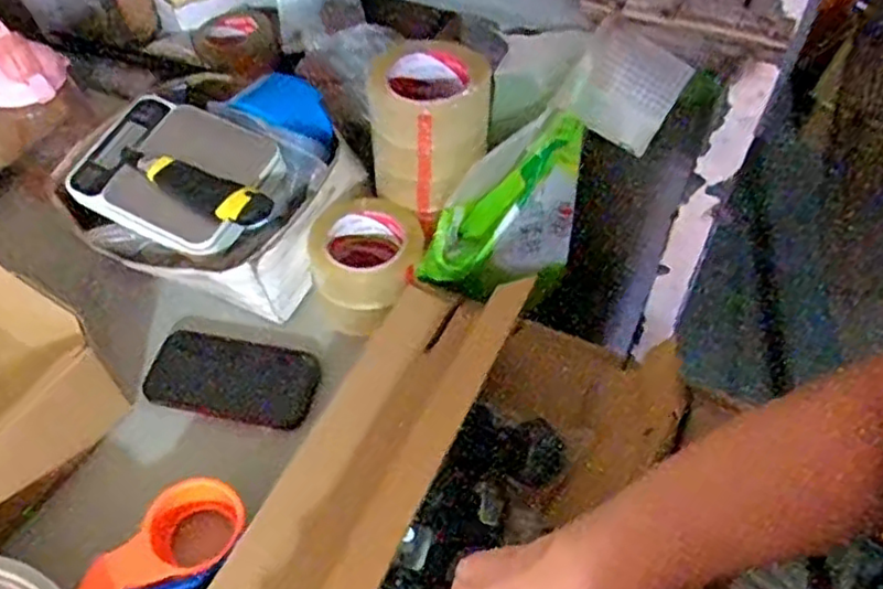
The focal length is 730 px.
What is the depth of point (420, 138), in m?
0.658
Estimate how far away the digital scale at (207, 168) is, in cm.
76.9
